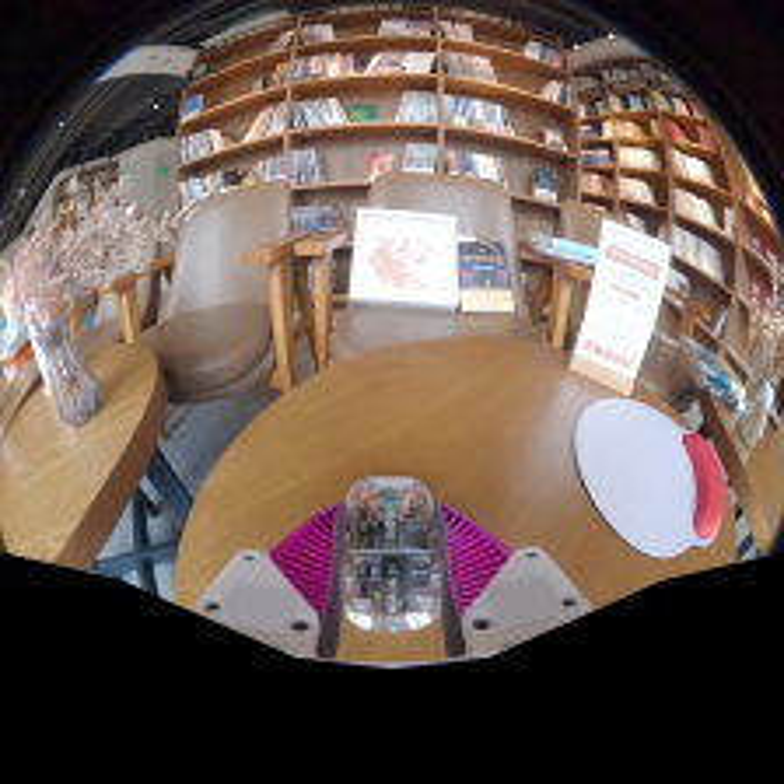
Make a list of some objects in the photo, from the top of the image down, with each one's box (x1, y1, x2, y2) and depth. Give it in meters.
- book: [402, 144, 438, 175]; 1.331 m
- book: [368, 150, 396, 182]; 1.524 m
- book: [532, 168, 556, 203]; 1.429 m
- brown leather chair: [329, 172, 542, 360]; 0.804 m
- brown leather chair: [112, 182, 294, 402]; 0.699 m
- white sign card: [350, 206, 458, 308]; 0.802 m
- white sign card: [570, 220, 672, 396]; 0.271 m
- book: [458, 242, 514, 312]; 0.792 m

